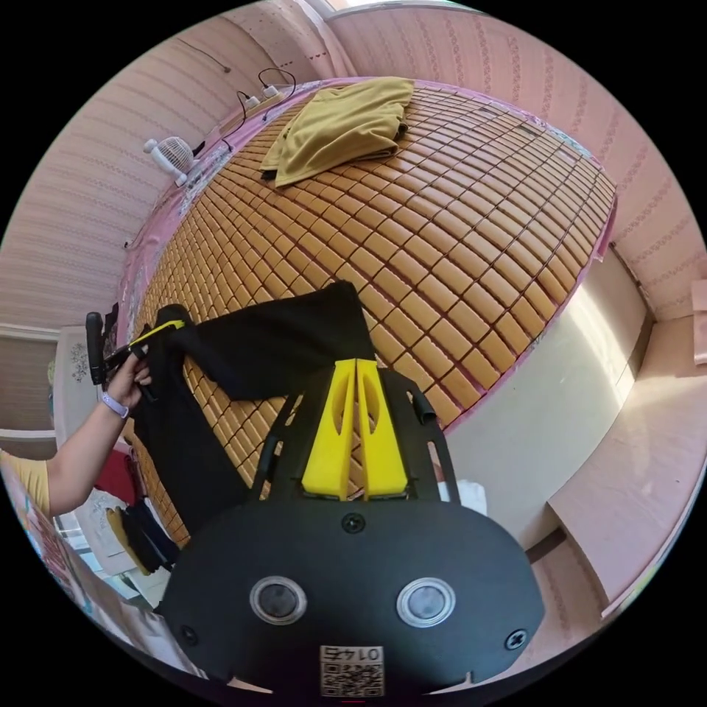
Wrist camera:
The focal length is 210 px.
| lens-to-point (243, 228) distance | 290 mm |
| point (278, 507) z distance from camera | 46 mm |
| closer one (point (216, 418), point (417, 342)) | point (417, 342) |
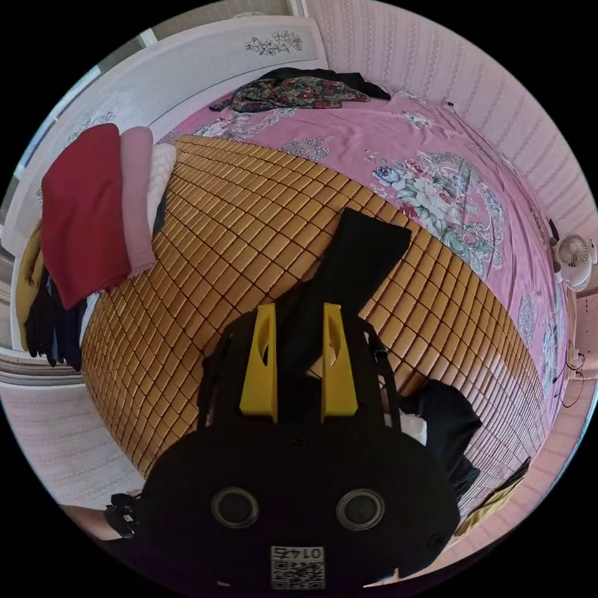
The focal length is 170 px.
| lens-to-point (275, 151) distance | 269 mm |
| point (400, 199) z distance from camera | 235 mm |
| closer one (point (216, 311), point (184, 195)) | point (216, 311) |
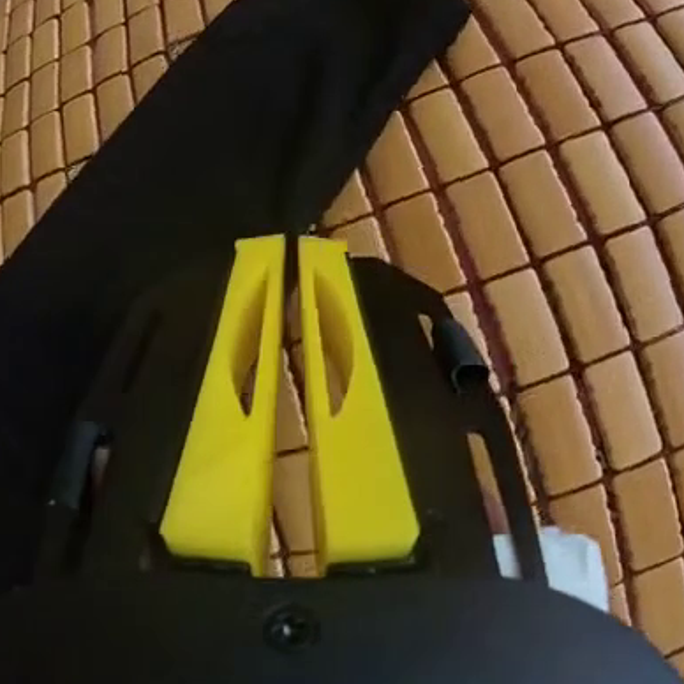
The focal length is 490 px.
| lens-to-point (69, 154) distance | 243 mm |
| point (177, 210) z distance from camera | 220 mm |
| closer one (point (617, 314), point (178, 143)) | point (617, 314) |
